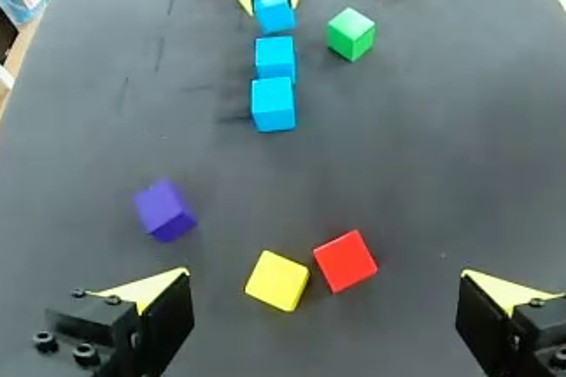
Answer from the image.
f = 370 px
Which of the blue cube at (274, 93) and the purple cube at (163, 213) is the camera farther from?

blue cube

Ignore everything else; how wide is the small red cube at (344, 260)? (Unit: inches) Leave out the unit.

1.2

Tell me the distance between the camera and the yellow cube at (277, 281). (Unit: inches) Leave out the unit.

8.4

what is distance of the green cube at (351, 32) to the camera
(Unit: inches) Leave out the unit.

11.8

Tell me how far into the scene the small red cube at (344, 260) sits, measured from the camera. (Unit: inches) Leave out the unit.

8.6

